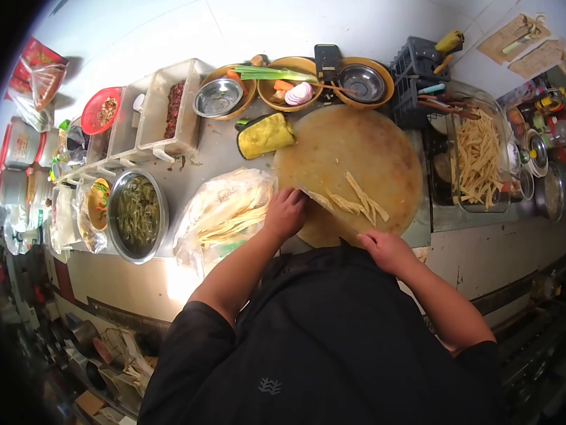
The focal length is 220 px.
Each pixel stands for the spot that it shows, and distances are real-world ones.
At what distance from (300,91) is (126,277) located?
6.568ft

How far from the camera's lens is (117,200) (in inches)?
23.47

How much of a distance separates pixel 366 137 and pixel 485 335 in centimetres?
57.1

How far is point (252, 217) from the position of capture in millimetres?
591

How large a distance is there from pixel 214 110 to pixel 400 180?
58.0cm

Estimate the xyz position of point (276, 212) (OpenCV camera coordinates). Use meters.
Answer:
(-0.016, -0.001, 0.512)

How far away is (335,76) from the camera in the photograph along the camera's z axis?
1.685 ft

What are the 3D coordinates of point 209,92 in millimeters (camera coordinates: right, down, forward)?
(-231, -353, 556)

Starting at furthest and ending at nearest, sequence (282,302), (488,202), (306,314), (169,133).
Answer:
(169,133)
(488,202)
(282,302)
(306,314)

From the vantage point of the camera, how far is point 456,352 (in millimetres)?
240

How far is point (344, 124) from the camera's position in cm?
56.0

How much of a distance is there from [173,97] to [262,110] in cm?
31.9

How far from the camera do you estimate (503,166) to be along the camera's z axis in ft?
1.29

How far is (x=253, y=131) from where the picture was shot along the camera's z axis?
0.57 meters

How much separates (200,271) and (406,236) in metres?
0.55

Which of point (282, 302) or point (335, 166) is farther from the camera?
point (335, 166)

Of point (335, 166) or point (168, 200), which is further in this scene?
point (168, 200)

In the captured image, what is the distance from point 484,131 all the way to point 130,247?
3.723 feet

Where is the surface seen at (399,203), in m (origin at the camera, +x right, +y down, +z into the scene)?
(0.323, -0.025, 0.547)

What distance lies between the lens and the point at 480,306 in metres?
1.25

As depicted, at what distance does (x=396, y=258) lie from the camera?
366 mm

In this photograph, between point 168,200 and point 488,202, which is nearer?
point 488,202

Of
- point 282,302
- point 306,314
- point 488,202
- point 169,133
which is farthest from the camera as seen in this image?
point 169,133
